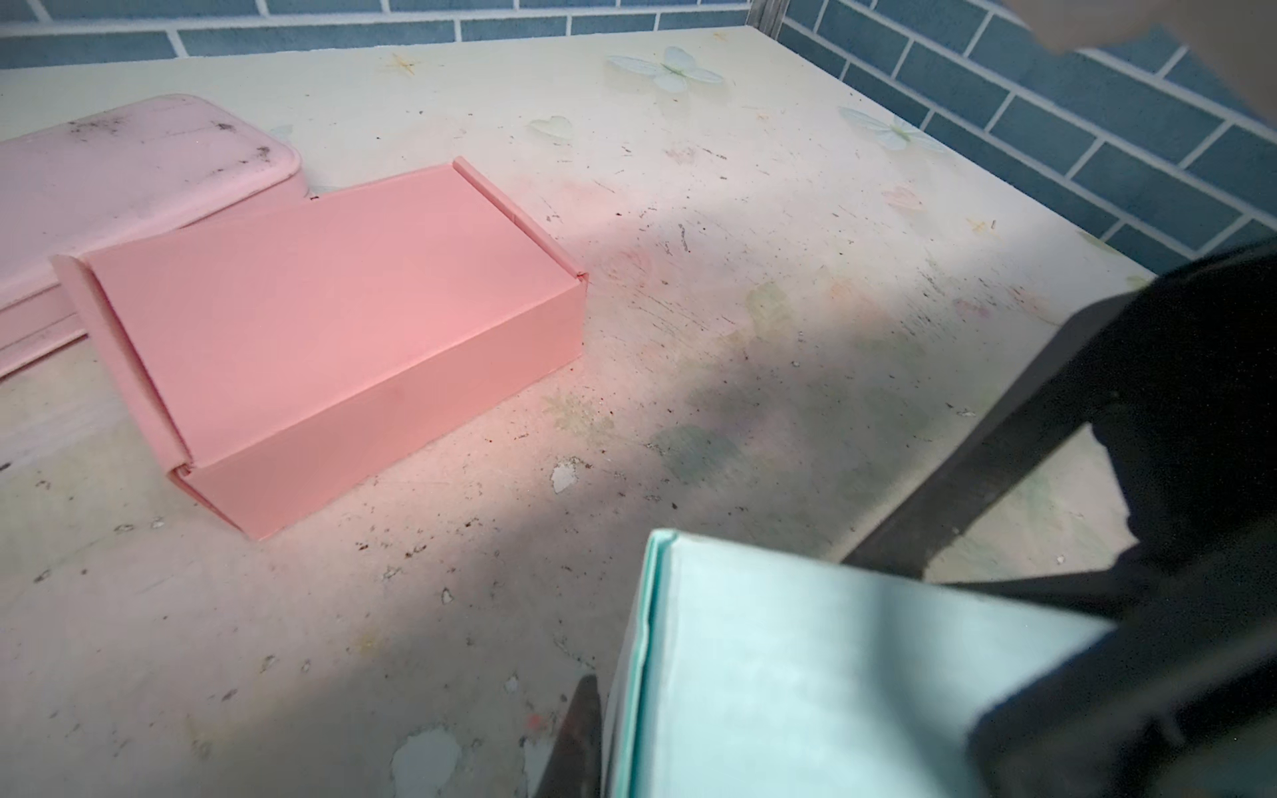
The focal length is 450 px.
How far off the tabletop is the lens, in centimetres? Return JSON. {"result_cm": 16.8}
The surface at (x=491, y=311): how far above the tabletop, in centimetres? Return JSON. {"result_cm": 4.3}
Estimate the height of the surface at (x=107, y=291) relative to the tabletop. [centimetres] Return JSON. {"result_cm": 4.3}
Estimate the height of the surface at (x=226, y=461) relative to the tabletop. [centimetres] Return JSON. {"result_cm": 4.1}
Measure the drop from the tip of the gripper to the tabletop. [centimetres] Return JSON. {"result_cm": 6.3}
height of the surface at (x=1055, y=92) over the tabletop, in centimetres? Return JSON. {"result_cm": 5.5}
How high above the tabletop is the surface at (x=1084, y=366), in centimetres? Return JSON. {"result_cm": 12.1}
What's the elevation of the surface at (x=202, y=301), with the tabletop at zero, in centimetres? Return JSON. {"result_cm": 4.3}
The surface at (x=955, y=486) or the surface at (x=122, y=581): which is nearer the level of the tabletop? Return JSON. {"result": "surface at (x=122, y=581)"}
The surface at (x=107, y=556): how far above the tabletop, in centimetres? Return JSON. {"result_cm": 0.0}
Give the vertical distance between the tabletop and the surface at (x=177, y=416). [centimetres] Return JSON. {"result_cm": 4.3}
